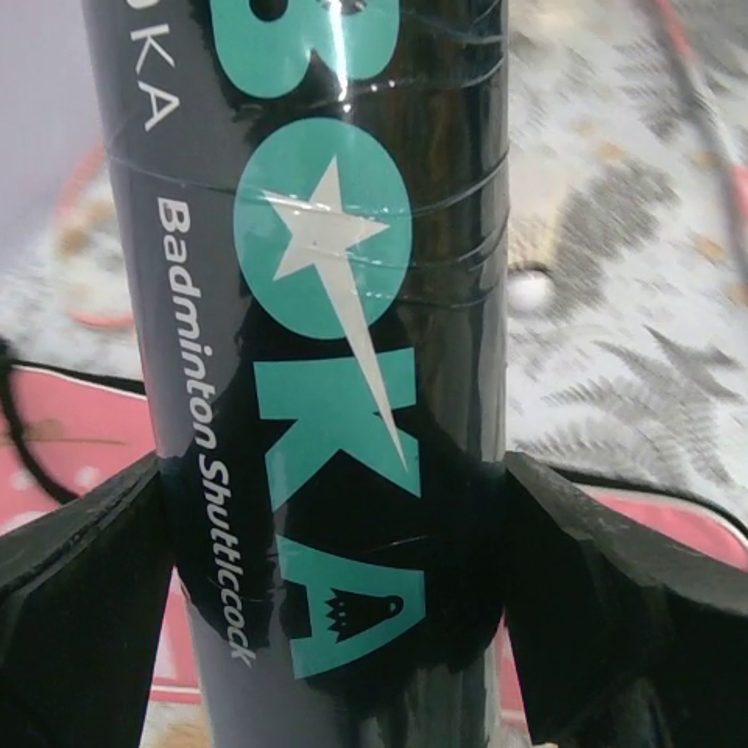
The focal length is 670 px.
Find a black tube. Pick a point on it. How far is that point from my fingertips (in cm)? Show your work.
Where the fingertips would meet: at (347, 466), depth ≈ 14.9 cm
Black tube: at (306, 112), depth ≈ 8.5 cm
Ahead = object depth − fingertip depth = 8.5 − 14.9 = -6.4 cm
Right of the fingertips ≈ -0.4 cm
Down from the fingertips ≈ -5.3 cm
Straight-line distance = √(ahead² + right² + down²) = √((-6.4)² + (-0.4)² + (-5.3)²) = 8.3 cm
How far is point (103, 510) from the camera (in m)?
0.101
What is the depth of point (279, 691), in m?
0.114
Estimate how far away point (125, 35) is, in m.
0.087
